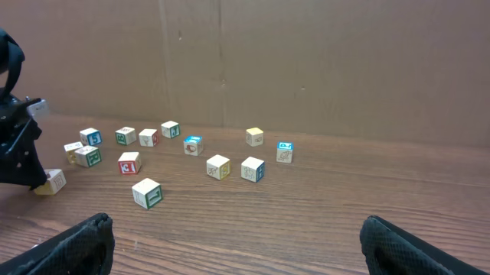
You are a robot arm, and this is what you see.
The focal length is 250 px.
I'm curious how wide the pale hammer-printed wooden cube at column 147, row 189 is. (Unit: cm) Approximately 4.5 centimetres
